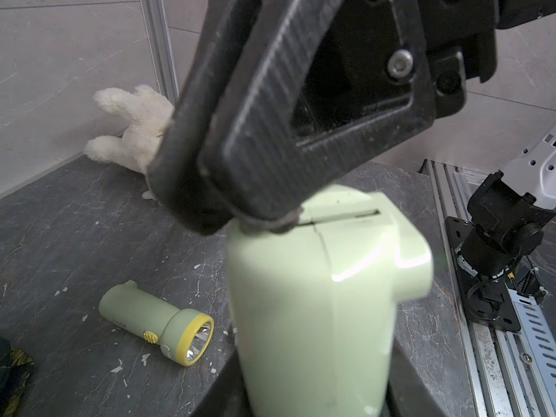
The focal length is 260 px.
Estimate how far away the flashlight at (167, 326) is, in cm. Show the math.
Actual size ≈ 12.6 cm
Edge pixels: (104, 295), (207, 346)
Size in the image = sqrt((207 - 104)^2 + (346 - 295)^2) = 115 px
Distance from the camera = focal length * actual size / size in the image = 260 * 12.6 / 115 = 28.5 cm
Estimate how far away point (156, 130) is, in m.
0.440
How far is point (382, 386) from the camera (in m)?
0.066
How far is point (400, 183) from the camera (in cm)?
60.3
